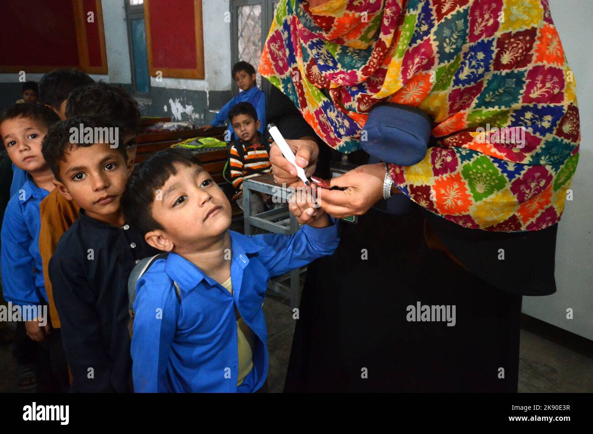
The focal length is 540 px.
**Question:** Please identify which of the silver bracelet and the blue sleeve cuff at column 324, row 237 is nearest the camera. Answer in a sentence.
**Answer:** In the comparison between the silver bracelet and the blue sleeve cuff at column 324, row 237, the closer to the camera is the silver bracelet.

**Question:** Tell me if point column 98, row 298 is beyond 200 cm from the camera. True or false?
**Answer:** False.

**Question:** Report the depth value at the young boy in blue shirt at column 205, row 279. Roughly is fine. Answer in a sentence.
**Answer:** The young boy in blue shirt at column 205, row 279 appears at a camera distance of 101 cm.

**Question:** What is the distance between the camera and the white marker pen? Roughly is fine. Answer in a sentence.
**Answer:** From where the picture was taken, the white marker pen is about 92 cm away.

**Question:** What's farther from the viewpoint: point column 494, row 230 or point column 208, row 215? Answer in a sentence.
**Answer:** Of point column 494, row 230 and point column 208, row 215, the one sitting further away is point column 208, row 215.

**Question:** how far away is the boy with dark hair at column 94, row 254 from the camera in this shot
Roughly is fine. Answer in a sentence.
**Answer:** The boy with dark hair at column 94, row 254 appears at a camera distance of 109 cm.

